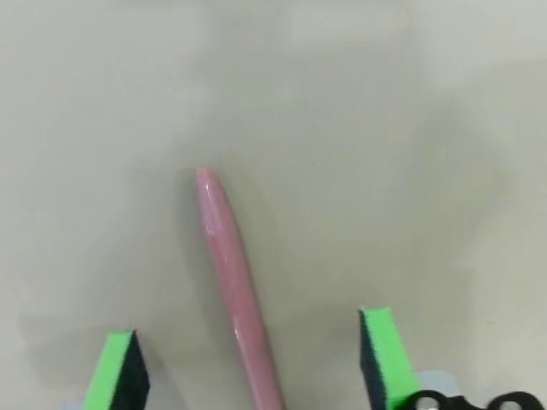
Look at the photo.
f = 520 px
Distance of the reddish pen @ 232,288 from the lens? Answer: 15.0 cm
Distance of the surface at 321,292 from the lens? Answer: 15.5 cm
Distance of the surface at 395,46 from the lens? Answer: 13.6 cm
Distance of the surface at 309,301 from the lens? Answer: 15.6 cm
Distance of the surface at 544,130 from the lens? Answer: 14.5 cm
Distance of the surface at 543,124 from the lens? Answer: 14.4 cm
